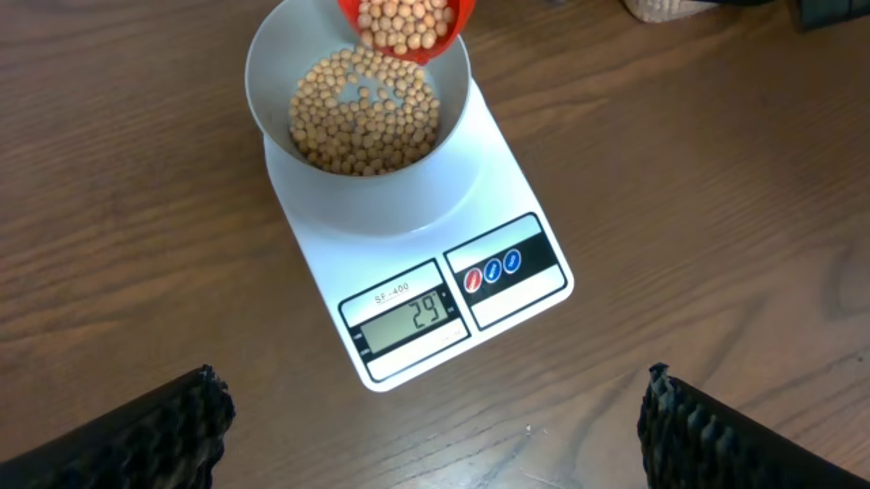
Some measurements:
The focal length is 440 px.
end effector to the pale bowl near x=273, y=56 axial ... 19.6 cm
lateral correction for the pale bowl near x=273, y=56 ... left by 9.2 cm
Wrist-cam up/down from the gripper axis toward the pale bowl near x=273, y=56 ... up
camera depth of the white scale near x=530, y=306 ... 29.0 cm
the white scale near x=530, y=306 lateral side relative to the gripper ... right
